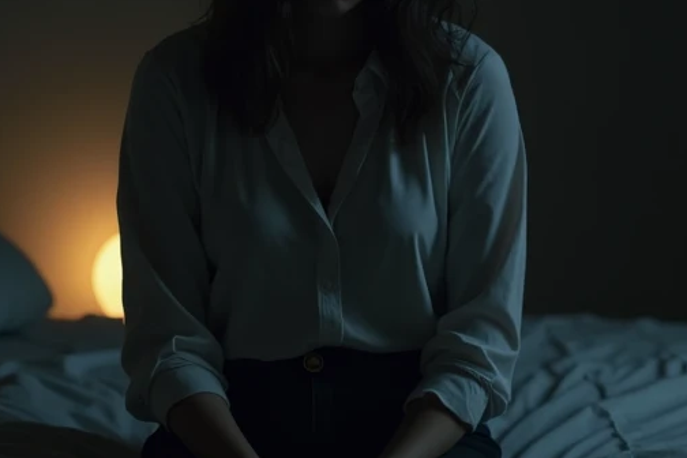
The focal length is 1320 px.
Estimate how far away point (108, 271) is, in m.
3.324
